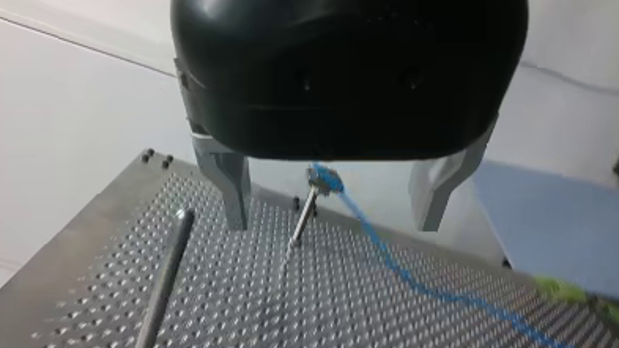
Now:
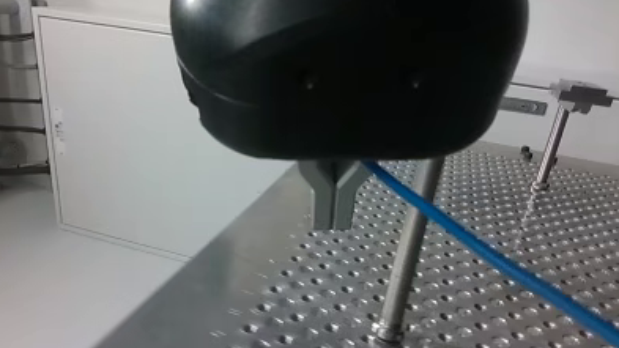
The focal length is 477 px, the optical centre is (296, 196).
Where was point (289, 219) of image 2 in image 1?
[61, 284]
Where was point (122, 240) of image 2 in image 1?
out of view
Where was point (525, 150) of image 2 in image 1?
[295, 201]
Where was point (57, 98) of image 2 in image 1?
out of view
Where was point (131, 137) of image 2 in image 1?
out of view
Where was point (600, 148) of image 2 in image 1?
[368, 186]
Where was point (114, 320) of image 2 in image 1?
out of view
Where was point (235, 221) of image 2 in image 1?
[5, 287]
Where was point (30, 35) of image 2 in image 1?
out of view
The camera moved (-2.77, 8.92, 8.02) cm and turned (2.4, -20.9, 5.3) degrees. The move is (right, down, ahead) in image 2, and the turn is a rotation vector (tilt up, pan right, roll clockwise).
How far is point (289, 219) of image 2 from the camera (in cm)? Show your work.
Match in image 1: (61, 284)
Lens distortion: small
With the camera's turn undone = (61, 284) rotated by (-2.4, 20.9, -5.3) degrees = (259, 307)
Shift in y = 307 - 219 = 88 px
Pixels from centre = 307 - 196 = 111 px
Depth = (focal length * move down - pixels from centre * move ahead) / shift = (477 * 8.92 - 111 * 8.02) / 88 = (4254.84 - 890.22) / 88 = 3364.62 / 88 = 38.2 cm
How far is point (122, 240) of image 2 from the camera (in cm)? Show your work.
Match in image 1: out of view, so can't triangulate
Estimated depth ≈ 156.8 cm
